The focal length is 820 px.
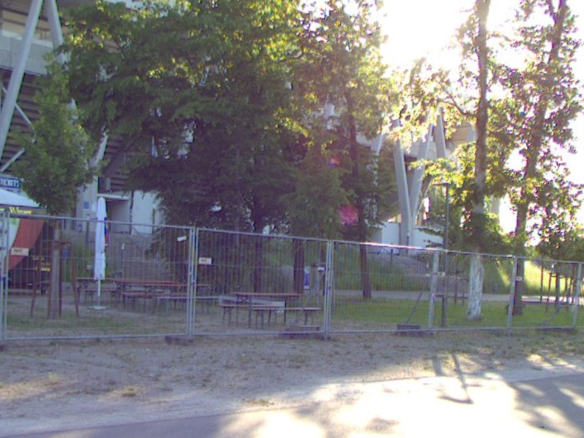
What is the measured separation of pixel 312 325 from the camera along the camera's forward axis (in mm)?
19691

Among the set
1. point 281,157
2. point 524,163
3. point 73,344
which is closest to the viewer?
point 73,344

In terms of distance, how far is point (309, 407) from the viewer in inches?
334

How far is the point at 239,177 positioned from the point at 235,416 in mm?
22334

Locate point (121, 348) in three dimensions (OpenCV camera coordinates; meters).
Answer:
(-2.60, 1.88, 12.14)

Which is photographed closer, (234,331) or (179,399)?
(179,399)

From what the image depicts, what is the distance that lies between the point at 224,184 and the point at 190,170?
134 cm

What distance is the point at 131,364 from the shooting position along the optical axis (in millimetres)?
10921

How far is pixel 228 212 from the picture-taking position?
3194cm

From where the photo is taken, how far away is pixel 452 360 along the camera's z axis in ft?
44.2

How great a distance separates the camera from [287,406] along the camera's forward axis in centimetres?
837

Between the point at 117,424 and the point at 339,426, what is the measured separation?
2.01m

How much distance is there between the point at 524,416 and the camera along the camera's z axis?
28.6 feet

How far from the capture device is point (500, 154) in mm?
31608

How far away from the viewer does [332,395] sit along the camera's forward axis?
9324 millimetres

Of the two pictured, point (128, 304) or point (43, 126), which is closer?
point (43, 126)

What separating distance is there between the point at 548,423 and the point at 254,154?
2252 cm

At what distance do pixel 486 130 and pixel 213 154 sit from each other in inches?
392

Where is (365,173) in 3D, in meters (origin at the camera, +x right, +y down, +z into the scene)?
(3.34, -1.98, 38.93)

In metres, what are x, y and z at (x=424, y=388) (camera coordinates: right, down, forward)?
(1.64, 2.04, 10.25)

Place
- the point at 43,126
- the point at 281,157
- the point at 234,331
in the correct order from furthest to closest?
the point at 281,157
the point at 43,126
the point at 234,331

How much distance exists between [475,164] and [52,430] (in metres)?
23.2

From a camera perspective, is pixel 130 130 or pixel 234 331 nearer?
pixel 234 331
